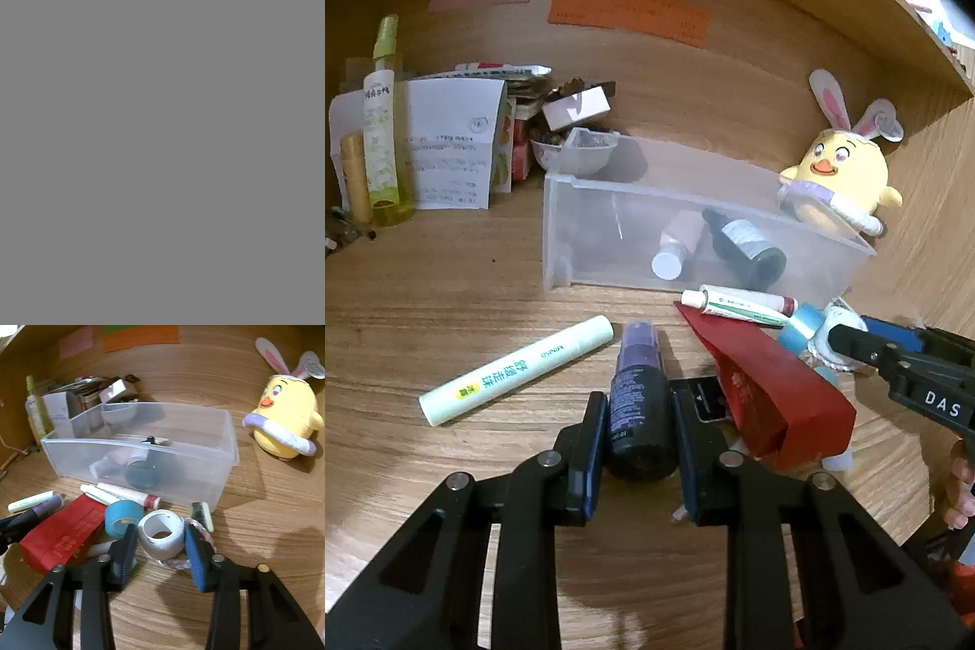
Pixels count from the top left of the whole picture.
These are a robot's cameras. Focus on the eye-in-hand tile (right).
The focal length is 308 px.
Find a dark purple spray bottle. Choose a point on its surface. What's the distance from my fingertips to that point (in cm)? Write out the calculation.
Where the fingertips would meet: at (640, 403), depth: about 13.1 cm
Dark purple spray bottle: at (639, 400), depth: about 10.5 cm
Forward = object depth - fingertip depth = 10.5 - 13.1 = -2.6 cm
Right of the fingertips: about 0.0 cm
Down from the fingertips: about -0.8 cm
Distance = sqrt(forward^2 + right^2 + down^2) = sqrt((-2.6)^2 + 0.0^2 + (-0.8)^2) = 2.7 cm
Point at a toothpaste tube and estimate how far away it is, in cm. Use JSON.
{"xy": [741, 302], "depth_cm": 19.6}
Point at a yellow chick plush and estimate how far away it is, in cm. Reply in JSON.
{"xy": [841, 180], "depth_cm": 31.5}
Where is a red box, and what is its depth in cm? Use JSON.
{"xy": [761, 395], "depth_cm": 11.4}
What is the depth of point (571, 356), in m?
0.151
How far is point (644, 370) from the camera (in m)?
0.120
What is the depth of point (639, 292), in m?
0.212
